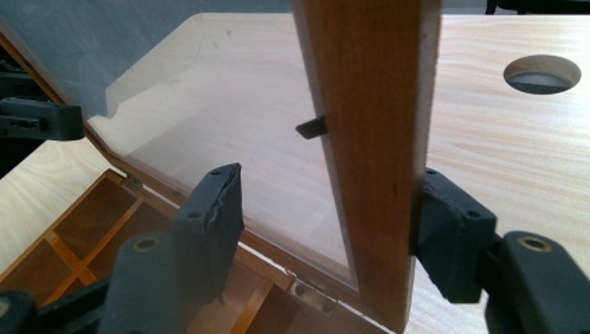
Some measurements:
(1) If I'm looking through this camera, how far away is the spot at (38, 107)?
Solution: The spot at (38, 107) appears at a camera distance of 17.9cm.
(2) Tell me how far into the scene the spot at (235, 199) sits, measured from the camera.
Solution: The distance between the lens and the spot at (235, 199) is 9.2cm.
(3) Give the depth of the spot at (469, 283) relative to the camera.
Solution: Seen from the camera, the spot at (469, 283) lies at a depth of 7.2cm.
